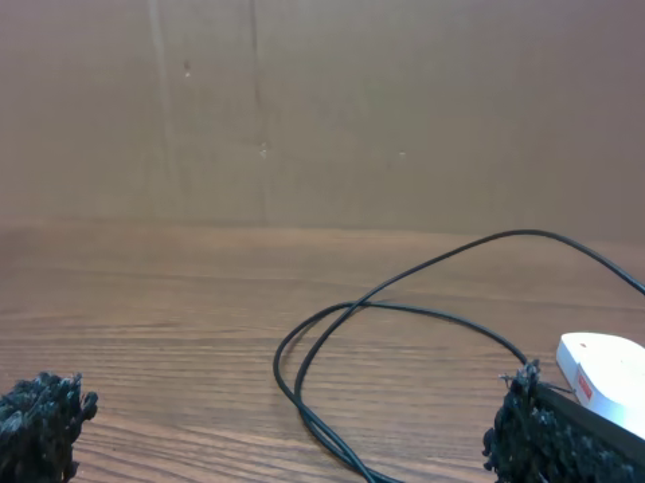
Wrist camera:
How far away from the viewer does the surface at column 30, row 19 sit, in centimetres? Around 58.0 cm.
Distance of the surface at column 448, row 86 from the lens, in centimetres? Somewhere near 55.1 cm.
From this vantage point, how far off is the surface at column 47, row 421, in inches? I'd estimate 3.1 in.
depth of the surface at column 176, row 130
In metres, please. About 0.618 m.
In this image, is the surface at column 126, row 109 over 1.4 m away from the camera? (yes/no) No.
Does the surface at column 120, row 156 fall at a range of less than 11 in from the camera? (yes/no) No.
